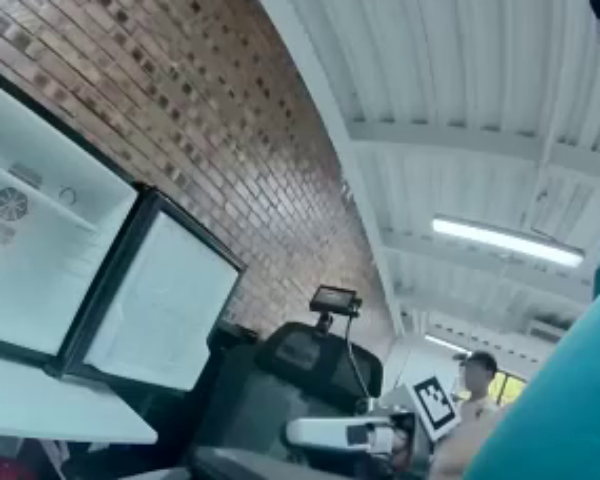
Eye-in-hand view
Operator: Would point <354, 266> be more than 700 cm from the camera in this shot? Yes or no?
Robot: No.
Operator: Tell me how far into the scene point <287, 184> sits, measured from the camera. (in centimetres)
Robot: ~184.8 cm.
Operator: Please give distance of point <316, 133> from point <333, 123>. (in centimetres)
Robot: ~25.7 cm.
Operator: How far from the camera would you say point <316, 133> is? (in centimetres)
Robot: ~204.8 cm.
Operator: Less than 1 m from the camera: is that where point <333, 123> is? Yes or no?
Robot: No.
